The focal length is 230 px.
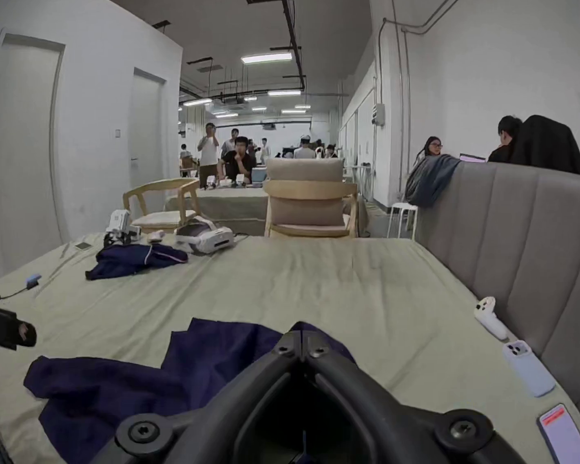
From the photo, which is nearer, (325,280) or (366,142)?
(325,280)

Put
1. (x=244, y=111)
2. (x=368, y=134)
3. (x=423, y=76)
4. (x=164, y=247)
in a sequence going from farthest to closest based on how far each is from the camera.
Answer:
1. (x=244, y=111)
2. (x=368, y=134)
3. (x=423, y=76)
4. (x=164, y=247)

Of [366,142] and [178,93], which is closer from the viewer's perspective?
[178,93]

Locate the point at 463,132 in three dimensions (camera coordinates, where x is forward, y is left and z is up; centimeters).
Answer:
(212.6, -209.8, 122.4)

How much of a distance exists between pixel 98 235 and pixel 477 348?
1800 millimetres

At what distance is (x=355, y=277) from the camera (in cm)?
68.4

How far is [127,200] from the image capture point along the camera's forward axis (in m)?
1.491

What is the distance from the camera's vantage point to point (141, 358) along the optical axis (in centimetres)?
35.5

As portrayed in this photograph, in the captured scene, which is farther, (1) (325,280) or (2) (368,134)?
(2) (368,134)

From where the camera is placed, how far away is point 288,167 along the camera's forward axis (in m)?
1.164

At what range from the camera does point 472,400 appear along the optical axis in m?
0.230

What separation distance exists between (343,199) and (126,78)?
3110 millimetres

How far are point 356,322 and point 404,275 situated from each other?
0.293 metres

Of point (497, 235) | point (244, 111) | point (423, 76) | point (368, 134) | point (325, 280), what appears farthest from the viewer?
point (244, 111)

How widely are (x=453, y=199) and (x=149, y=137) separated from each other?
369.2cm

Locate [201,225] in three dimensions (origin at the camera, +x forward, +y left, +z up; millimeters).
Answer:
(955, 380, 29)

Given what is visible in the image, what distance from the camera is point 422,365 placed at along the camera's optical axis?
0.335 metres

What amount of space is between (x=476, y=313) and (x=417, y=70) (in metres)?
3.943

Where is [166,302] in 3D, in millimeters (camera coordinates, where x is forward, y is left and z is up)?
(546, 331, -185)

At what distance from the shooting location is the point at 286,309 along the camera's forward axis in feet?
1.772

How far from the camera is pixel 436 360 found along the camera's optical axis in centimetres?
33.7

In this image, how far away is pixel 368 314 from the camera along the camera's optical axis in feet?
1.655

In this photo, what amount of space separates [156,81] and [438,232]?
4074mm
